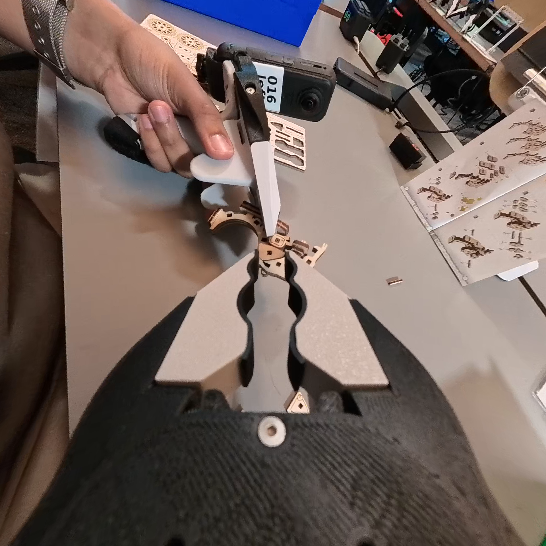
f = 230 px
Query: How far is the table near [148, 266] to the cut-out part sheet near [288, 144]? A rough figure will do. Spell it out.
Result: Twenty-four centimetres.
Query: How much distance separates the camera from the table near [148, 266]? A rough figure will do. Spell it out.
Result: Eighteen centimetres.
Query: Ranking the spot at [44, 182] and the blue box near [251, 14] by distance from the camera, which comes out farther?
Result: The blue box near [251, 14].
Query: How far does the model near [233, 220] lie from the point of view of this shot? A rough figure will do. Spell it out.
Result: Eighteen centimetres.
Query: I'd like the distance from the camera to the spot at [244, 12]. A rough figure will do. Spell it out.
Result: Thirty-eight centimetres.
Query: Which has the lower depth value, the cut-out part sheet near [288, 144] or the spot at [20, 83]?
Result: The cut-out part sheet near [288, 144].
